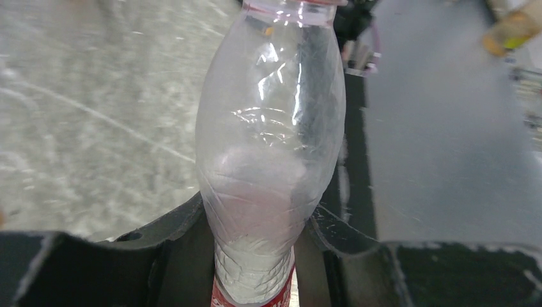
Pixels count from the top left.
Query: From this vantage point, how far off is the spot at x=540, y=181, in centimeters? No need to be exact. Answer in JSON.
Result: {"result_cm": 53}
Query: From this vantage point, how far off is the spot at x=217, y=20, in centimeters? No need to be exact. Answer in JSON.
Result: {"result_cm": 50}
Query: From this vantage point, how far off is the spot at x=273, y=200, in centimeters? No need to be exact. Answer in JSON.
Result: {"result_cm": 9}
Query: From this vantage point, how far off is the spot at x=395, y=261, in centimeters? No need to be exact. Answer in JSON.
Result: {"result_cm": 3}
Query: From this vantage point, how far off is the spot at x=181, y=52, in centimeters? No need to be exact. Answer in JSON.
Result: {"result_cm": 46}
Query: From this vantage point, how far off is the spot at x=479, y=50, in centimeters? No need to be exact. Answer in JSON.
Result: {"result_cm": 63}
